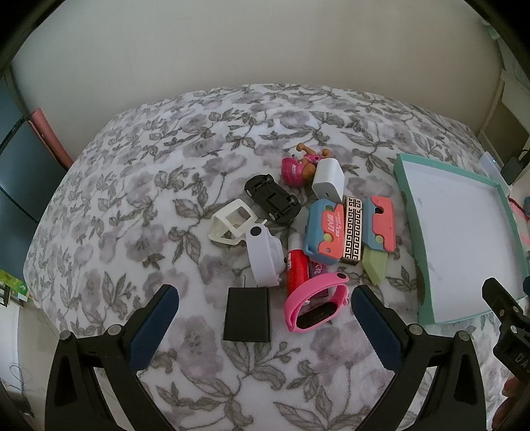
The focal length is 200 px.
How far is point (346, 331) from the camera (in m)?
0.166
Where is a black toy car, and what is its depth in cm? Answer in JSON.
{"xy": [282, 207], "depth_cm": 21.1}
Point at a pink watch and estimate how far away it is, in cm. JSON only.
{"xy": [306, 322], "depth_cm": 16.7}
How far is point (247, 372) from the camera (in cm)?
15.7
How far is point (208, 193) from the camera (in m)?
0.265
